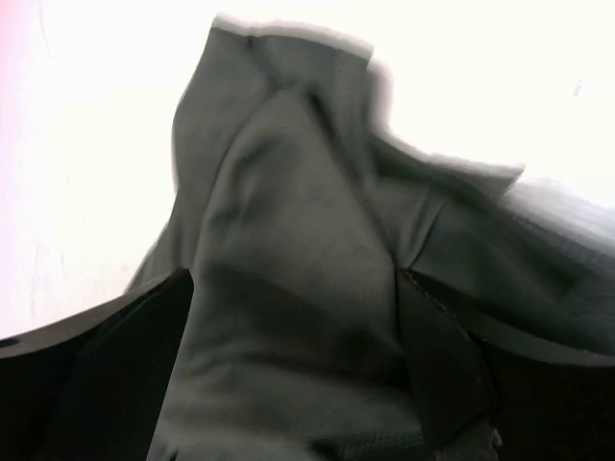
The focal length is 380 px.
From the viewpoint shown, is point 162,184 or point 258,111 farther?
point 162,184

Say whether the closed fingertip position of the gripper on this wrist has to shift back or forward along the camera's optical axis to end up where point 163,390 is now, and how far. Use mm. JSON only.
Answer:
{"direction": "back", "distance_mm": 26}

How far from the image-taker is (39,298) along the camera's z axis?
0.287 metres

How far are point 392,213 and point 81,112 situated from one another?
0.227 metres

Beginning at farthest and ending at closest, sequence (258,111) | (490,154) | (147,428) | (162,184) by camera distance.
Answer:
(162,184), (258,111), (490,154), (147,428)

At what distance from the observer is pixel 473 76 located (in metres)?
0.141

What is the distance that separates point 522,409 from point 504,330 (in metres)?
0.027

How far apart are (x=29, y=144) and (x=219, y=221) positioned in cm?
21.5

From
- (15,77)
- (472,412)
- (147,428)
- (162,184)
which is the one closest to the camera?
(472,412)

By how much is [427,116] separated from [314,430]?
13.5cm

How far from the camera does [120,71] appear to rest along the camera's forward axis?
230mm

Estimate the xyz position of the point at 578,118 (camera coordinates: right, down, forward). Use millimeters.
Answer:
(92, -40, 126)

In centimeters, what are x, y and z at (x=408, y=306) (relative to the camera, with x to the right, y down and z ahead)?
(3.5, 2.4, 12.9)

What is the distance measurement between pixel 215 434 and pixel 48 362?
130mm

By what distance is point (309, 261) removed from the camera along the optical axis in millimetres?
151

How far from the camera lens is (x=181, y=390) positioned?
18.4 cm

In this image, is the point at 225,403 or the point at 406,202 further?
the point at 225,403

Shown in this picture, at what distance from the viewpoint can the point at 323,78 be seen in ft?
0.518

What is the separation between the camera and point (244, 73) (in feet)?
0.556

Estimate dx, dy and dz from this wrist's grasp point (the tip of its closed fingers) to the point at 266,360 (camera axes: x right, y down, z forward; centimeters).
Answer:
(-1.2, 3.8, 1.4)

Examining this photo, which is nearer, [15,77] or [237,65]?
[237,65]

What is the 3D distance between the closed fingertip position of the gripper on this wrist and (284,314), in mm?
19

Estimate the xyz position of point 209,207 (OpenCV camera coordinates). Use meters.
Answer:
(-0.044, -0.013, 0.170)

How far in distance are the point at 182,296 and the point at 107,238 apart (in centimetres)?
13.6

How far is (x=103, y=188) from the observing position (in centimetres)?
24.4

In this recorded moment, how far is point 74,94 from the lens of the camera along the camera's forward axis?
0.828ft

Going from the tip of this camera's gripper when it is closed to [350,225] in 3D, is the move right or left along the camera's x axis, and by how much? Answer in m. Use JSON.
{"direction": "right", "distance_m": 0.023}
